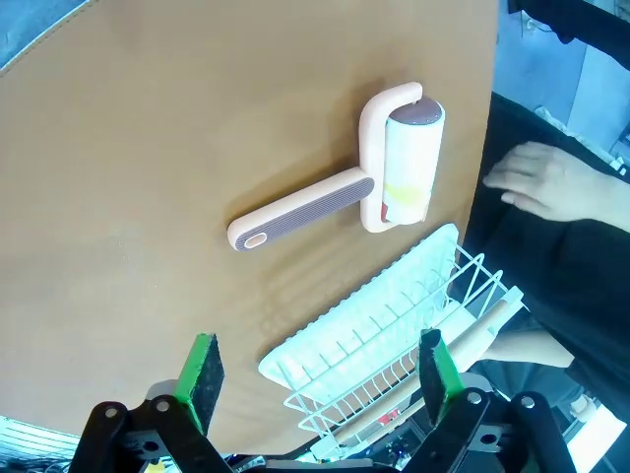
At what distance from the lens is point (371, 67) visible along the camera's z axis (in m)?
0.223

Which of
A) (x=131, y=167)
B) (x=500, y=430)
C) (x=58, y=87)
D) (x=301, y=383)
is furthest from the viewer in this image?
(x=301, y=383)

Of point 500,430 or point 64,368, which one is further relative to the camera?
point 64,368

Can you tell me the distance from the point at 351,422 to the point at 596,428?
5.200 metres

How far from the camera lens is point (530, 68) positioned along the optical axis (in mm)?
1775

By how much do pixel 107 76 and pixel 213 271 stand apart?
0.562ft

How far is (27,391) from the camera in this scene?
0.741 ft

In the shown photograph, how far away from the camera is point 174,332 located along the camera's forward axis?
29.9cm

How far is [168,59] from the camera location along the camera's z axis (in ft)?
0.493

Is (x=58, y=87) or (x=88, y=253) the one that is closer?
(x=58, y=87)

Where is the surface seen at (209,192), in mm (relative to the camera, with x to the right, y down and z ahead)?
(-68, -32, 222)

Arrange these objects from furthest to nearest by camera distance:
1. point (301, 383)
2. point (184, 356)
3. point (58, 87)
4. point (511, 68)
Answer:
1. point (511, 68)
2. point (301, 383)
3. point (184, 356)
4. point (58, 87)

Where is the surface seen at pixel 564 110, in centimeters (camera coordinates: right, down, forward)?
(226.6, -118.6, 251.3)

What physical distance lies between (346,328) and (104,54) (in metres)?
0.418

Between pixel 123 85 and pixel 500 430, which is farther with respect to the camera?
pixel 123 85

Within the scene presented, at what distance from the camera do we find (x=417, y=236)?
437mm

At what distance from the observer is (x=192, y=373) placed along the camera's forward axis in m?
0.108

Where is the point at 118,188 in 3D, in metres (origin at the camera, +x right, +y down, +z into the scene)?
(-0.111, -0.030, 0.181)

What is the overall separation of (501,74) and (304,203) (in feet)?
6.505

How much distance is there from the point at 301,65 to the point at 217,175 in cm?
8.6

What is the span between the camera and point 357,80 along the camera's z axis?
0.738 ft

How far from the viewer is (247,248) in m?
0.264

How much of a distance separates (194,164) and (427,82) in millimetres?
194
